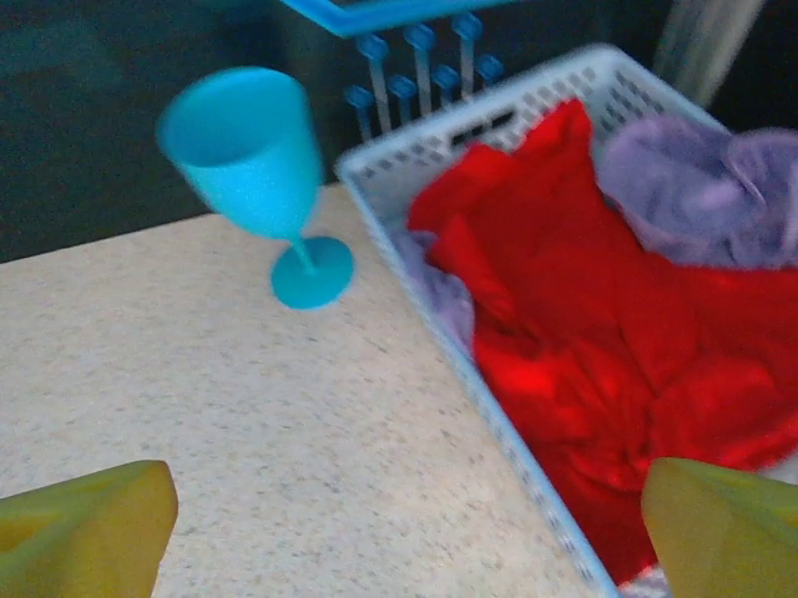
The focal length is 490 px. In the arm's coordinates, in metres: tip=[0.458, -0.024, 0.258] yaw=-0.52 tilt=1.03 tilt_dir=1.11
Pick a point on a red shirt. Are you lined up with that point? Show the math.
Red shirt: at (574, 338)
Spot straight below the gripper: (447, 572)
Gap right in the picture ≈ 0.087 m
Gap up in the picture ≈ 0.122 m
Picture right, in the arm's axes = (cos(yaw), sin(yaw)) = (cos(-0.52), sin(-0.52)) = (0.868, -0.497)
Picture up, in the arm's axes = (-sin(yaw), cos(yaw)) = (0.497, 0.868)
Move = gap right * picture right + gap up * picture up = 0.087 * (0.868, -0.497) + 0.122 * (0.497, 0.868) = (0.136, 0.063) m
New position = tip + move = (0.458, -0.024) + (0.136, 0.063) = (0.594, 0.039) m
Distance to move = sqrt(0.136^2 + 0.063^2) = 0.150 m
Lined up (within 0.02 m)? 0.150 >= 0.02, so no
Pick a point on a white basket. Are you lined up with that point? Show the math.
White basket: at (549, 81)
Spot straight below the gripper: (447, 572)
Gap right in the picture ≈ 0.103 m
Gap up in the picture ≈ 0.338 m
Picture right, in the arm's axes = (cos(yaw), sin(yaw)) = (cos(-0.52), sin(-0.52)) = (0.868, -0.497)
Picture up, in the arm's axes = (-sin(yaw), cos(yaw)) = (0.497, 0.868)
Move = gap right * picture right + gap up * picture up = 0.103 * (0.868, -0.497) + 0.338 * (0.497, 0.868) = (0.257, 0.242) m
New position = tip + move = (0.458, -0.024) + (0.257, 0.242) = (0.715, 0.218) m
Distance to move = sqrt(0.257^2 + 0.242^2) = 0.353 m
Lined up (within 0.02 m)? 0.353 >= 0.02, so no
